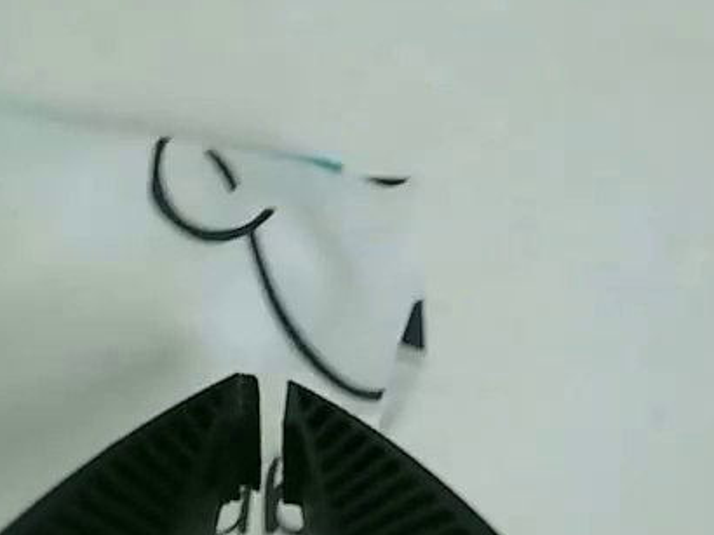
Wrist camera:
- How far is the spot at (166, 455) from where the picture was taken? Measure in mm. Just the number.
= 109
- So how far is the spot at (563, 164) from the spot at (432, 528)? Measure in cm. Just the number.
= 14.3
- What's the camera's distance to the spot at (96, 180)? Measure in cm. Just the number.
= 18.2
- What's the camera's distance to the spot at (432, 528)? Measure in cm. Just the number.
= 9.7
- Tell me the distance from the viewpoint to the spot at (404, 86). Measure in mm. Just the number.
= 206
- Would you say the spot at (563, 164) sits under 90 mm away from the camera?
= no
